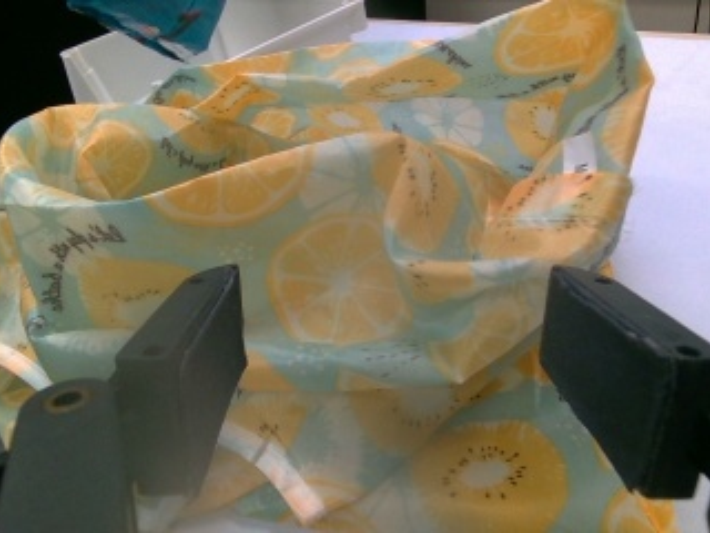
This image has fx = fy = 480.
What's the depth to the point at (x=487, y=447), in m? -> 0.165m.
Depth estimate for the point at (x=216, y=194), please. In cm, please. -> 12.7cm.
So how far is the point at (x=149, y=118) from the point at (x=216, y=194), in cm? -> 11.4cm.
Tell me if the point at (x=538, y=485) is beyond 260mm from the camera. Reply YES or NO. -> NO.
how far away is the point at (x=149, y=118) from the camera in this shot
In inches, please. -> 8.5in.
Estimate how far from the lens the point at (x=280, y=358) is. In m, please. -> 0.135m.
